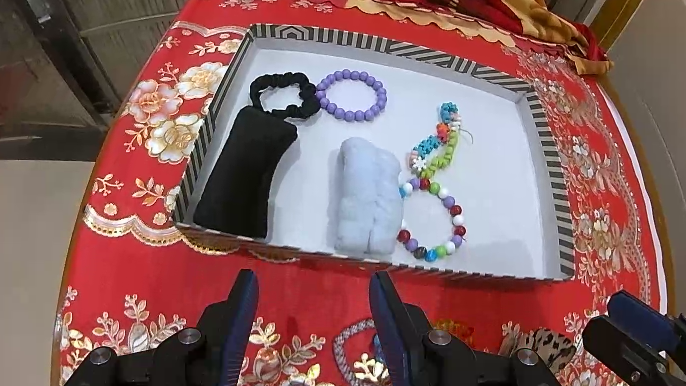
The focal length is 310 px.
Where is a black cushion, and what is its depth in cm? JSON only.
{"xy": [243, 174], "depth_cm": 21.5}
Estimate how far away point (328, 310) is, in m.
0.215
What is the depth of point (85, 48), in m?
0.766
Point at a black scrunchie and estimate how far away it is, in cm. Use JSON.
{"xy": [283, 95], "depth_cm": 28.6}
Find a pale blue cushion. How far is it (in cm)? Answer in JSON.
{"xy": [368, 194], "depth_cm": 20.8}
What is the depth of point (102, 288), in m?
0.206
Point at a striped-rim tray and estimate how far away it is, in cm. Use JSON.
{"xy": [548, 159], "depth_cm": 24.7}
